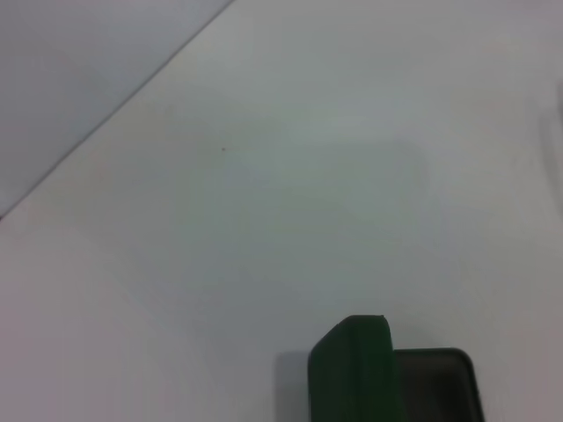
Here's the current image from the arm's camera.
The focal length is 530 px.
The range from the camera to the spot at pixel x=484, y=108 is 13.8 inches.
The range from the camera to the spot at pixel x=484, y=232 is 12.1 inches.
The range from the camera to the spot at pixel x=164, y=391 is 10.7 inches.
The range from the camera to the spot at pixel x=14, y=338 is 11.4 inches.
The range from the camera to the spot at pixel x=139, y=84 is 14.4 inches.
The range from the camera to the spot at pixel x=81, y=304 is 11.7 inches.
